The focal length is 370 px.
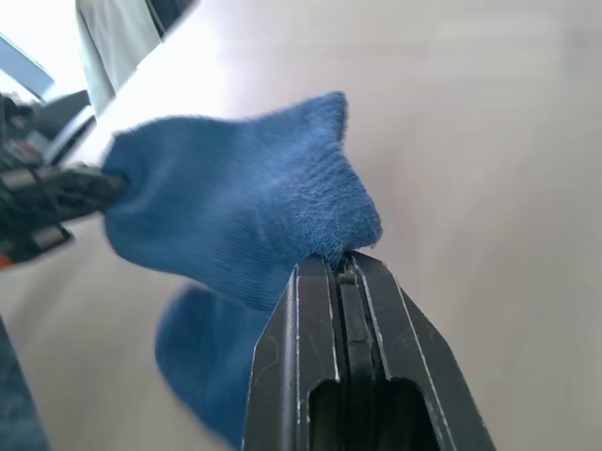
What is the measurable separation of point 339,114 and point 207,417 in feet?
0.59

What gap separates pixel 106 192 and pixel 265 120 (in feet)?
0.36

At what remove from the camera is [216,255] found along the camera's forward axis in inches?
5.38

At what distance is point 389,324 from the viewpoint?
0.07 meters

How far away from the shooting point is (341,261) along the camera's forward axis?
3.58 inches

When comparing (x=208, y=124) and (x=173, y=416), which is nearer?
(x=208, y=124)

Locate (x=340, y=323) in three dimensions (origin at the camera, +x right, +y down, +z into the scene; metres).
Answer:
(0.008, 0.018, 0.067)

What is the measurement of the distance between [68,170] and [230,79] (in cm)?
30.2

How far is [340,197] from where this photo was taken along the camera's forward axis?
3.88 inches

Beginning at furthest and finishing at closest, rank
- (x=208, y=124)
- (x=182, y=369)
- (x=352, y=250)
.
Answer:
(x=182, y=369)
(x=208, y=124)
(x=352, y=250)

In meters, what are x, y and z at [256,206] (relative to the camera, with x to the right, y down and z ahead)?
(-0.013, -0.007, 0.125)

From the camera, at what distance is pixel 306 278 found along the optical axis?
0.08m

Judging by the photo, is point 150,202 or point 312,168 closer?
point 312,168

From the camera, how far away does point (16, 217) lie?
20.3cm

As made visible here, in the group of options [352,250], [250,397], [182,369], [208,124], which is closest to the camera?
[250,397]

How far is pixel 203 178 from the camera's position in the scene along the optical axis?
0.539 feet

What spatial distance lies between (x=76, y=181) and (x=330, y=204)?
0.17 meters

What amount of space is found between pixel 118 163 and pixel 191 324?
0.357 feet

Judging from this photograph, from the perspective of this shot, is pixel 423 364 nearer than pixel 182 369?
Yes

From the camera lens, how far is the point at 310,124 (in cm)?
12.5

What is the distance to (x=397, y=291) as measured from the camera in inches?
2.88

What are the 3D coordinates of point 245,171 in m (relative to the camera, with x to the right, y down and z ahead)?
(-0.020, -0.021, 0.147)

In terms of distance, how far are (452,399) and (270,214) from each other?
3.00 inches
